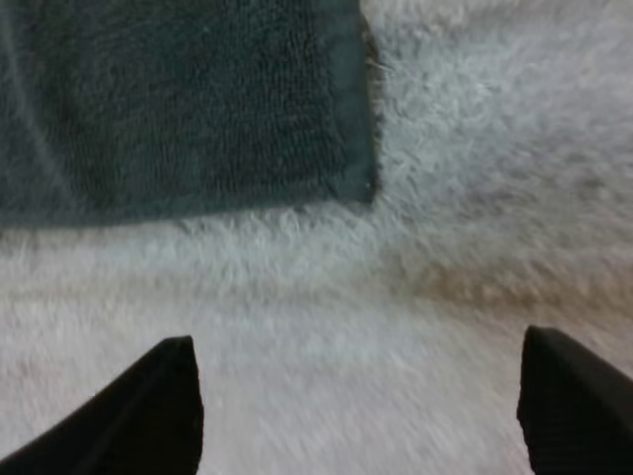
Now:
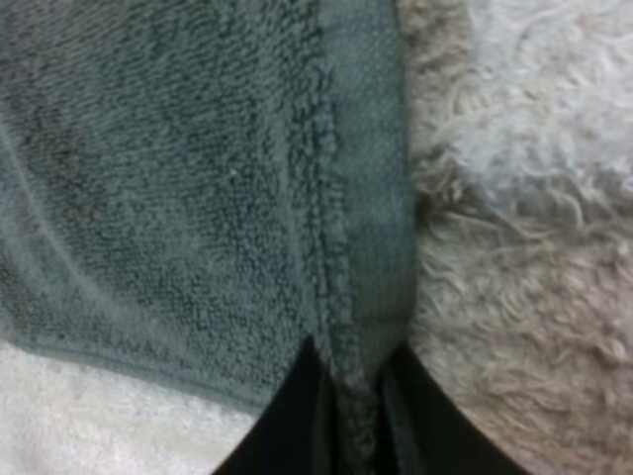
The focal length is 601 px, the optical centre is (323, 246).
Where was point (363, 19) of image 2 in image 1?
out of view
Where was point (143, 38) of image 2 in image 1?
out of view
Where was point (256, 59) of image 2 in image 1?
out of view
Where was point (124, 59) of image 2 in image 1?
out of view
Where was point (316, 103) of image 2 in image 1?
out of view
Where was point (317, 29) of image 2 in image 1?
out of view
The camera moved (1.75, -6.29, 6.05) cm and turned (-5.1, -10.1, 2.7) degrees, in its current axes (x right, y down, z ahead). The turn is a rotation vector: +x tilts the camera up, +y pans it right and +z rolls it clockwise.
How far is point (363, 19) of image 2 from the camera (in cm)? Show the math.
Same point in image 1: out of view, so can't triangulate
Depth ≈ 9.5 cm
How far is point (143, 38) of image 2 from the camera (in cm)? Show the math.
Same point in image 1: out of view, so can't triangulate
Depth ≈ 13.2 cm
